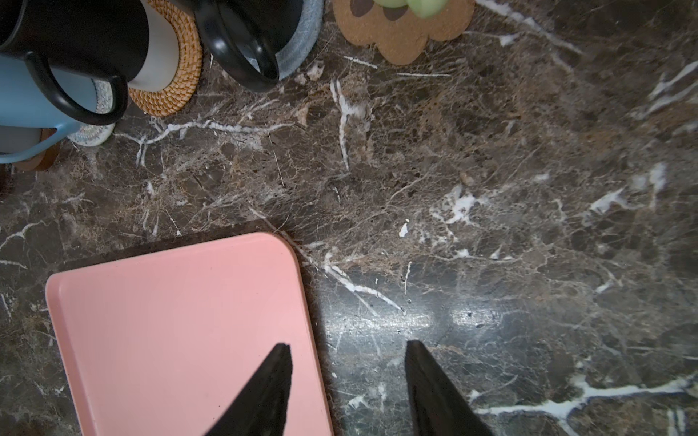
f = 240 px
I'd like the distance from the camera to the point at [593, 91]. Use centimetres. 16.1 centimeters
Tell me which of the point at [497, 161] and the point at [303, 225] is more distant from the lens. the point at [303, 225]
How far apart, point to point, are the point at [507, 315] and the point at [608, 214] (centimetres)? 9.3 centimeters
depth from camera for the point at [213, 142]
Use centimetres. 24.6 centimeters
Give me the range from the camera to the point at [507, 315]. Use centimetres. 18.9 centimeters
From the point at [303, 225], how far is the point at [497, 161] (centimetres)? 16.5 centimeters
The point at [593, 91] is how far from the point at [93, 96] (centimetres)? 46.4 centimeters
